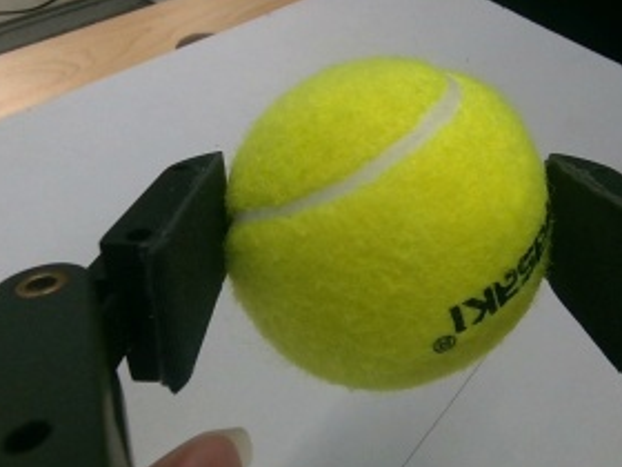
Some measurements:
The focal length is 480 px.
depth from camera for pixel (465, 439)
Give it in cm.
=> Roughly 19.9 centimetres.
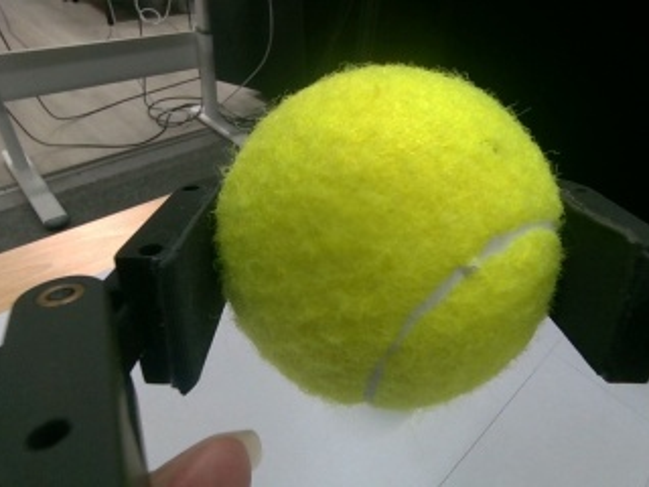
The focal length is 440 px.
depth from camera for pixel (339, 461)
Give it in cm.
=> Roughly 27.0 centimetres.
